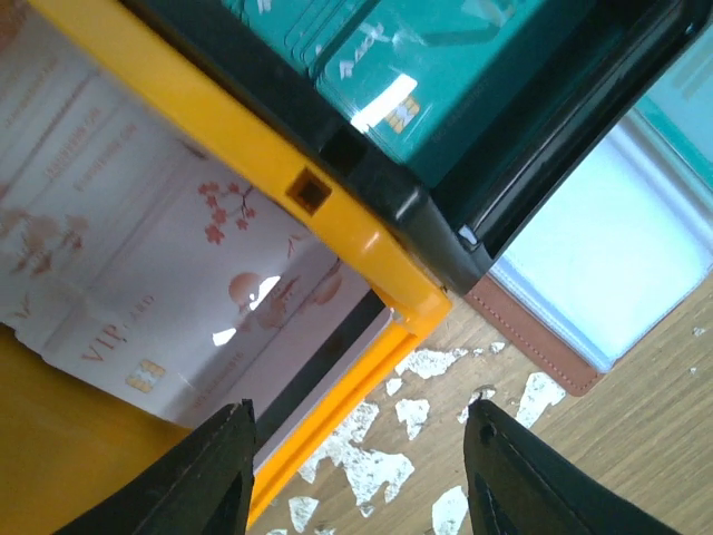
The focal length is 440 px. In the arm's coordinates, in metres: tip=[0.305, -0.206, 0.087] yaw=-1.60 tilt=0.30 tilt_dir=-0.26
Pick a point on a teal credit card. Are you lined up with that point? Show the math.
Teal credit card: pixel (427, 73)
Spot straight below the gripper: (350, 372)
Gap right in the picture ≈ 0.027 m
Gap up in the picture ≈ 0.089 m
Picture right, in the arm's axes = (cos(yaw), sin(yaw)) = (cos(-1.60), sin(-1.60)) = (-0.029, -1.000)
Picture up, in the arm's axes = (-sin(yaw), cos(yaw)) = (1.000, -0.029)
Move = gap right × picture right + gap up × picture up = 0.027 × (-0.029, -1.000) + 0.089 × (1.000, -0.029) = (0.088, -0.030) m
New position = tip + move = (0.305, -0.206) + (0.088, -0.030) = (0.393, -0.236) m
Distance to move = √(0.088² + (-0.030)²) = 0.093 m
Lined up (within 0.02 m)? 0.093 ≥ 0.02, so no
